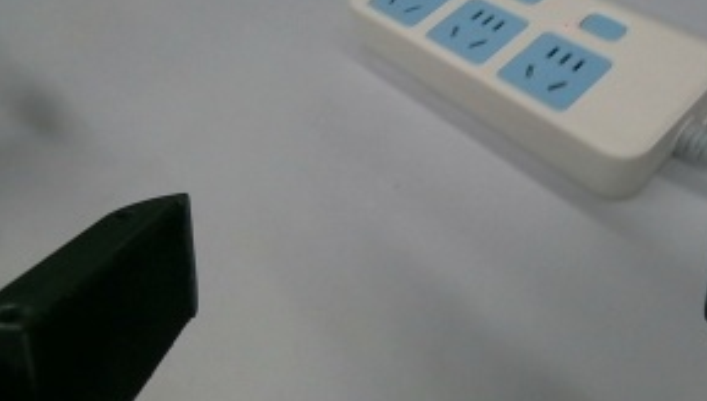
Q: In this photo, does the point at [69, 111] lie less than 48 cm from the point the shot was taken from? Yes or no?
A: Yes
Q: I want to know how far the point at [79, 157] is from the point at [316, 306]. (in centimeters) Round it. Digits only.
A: 17
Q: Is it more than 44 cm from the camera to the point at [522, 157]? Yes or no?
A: No
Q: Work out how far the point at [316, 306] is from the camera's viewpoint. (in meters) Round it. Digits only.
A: 0.21
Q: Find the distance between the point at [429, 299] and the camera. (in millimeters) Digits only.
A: 200
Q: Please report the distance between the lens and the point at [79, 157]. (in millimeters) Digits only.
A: 298
